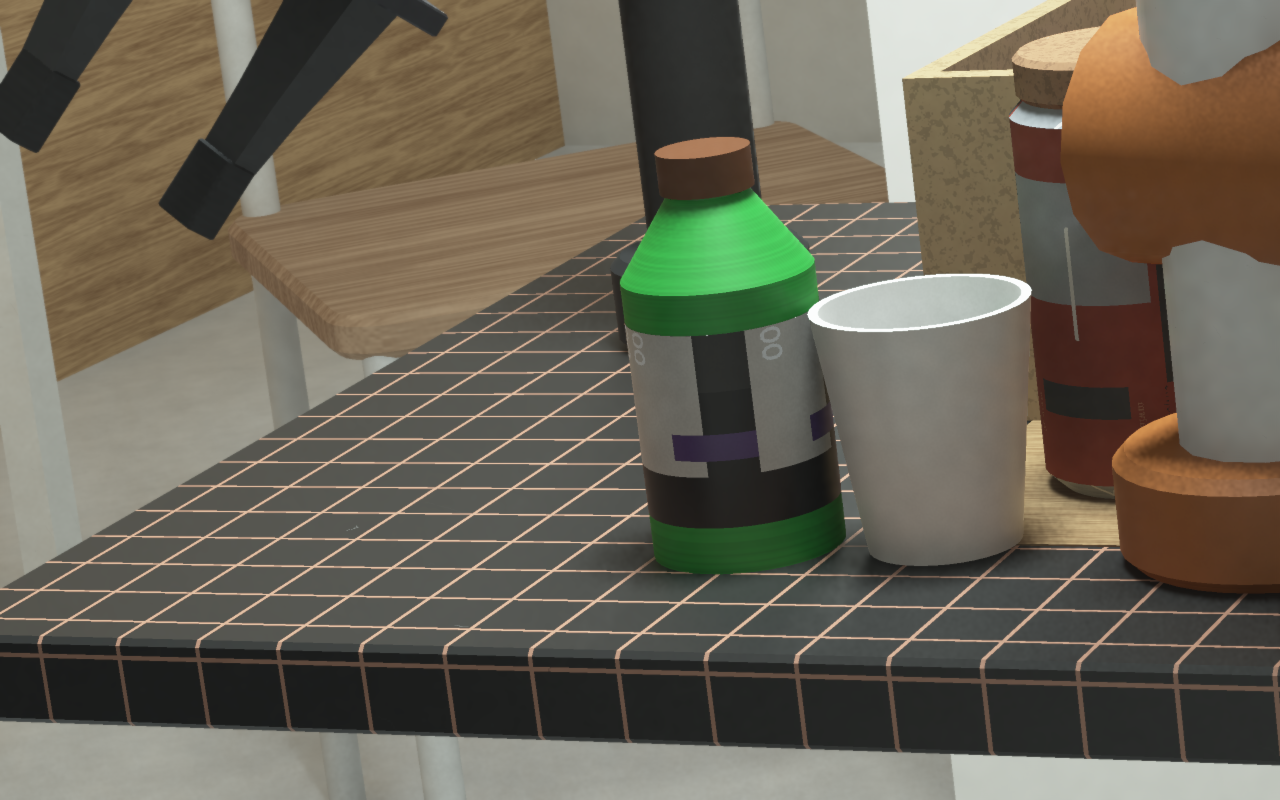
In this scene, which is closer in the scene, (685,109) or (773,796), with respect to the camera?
(685,109)

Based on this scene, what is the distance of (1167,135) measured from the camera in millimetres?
1339

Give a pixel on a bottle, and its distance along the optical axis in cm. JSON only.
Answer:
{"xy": [728, 374], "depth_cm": 142.4}

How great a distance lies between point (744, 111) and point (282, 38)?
0.673m

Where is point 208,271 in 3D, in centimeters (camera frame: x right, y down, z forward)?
(-48.4, -14.4, 516.6)

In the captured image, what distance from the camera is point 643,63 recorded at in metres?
1.705

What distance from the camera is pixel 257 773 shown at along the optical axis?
357.0cm

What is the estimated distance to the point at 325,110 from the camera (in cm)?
536.5

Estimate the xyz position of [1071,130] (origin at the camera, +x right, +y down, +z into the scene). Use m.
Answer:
(0.128, -0.080, 1.362)

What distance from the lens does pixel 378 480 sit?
63.06 inches

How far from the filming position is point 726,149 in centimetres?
143.0

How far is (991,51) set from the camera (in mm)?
1599

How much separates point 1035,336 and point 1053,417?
2.6 cm

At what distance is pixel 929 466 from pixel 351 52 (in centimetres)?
40.0

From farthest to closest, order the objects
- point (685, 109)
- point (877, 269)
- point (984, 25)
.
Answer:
point (984, 25) > point (877, 269) > point (685, 109)

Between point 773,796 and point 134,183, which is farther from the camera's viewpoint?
point 134,183

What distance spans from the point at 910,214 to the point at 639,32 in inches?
9.52

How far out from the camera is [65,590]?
1.516 m
